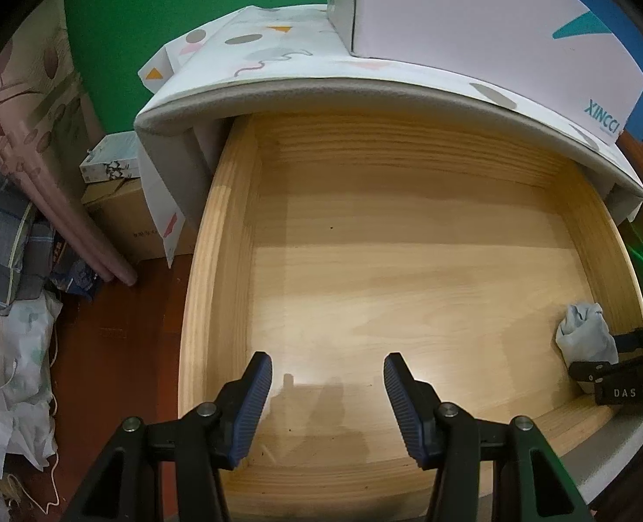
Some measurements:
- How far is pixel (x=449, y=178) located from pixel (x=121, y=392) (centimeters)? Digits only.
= 71.3
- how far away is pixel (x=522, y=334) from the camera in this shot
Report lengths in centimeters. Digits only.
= 17.9
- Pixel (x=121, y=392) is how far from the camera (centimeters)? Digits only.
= 41.7
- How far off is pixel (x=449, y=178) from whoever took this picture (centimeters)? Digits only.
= 26.1
